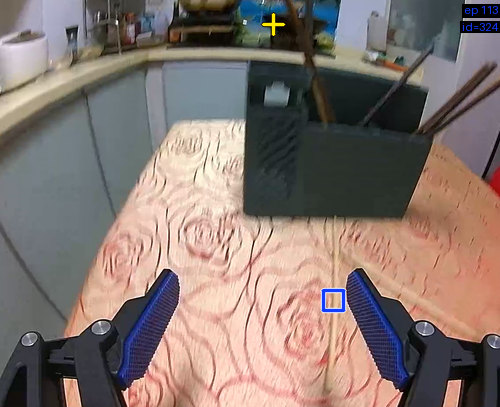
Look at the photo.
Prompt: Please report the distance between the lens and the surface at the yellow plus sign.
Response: 1.049 m

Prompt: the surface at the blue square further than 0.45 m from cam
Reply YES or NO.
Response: NO

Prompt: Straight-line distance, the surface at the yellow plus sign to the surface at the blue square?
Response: 1.229 m

